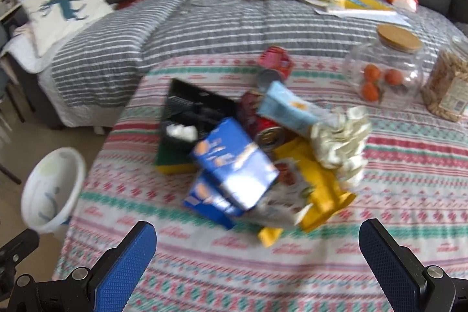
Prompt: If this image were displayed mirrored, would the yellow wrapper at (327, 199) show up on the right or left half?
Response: left

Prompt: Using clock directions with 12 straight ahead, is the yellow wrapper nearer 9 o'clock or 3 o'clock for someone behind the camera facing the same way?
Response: 3 o'clock

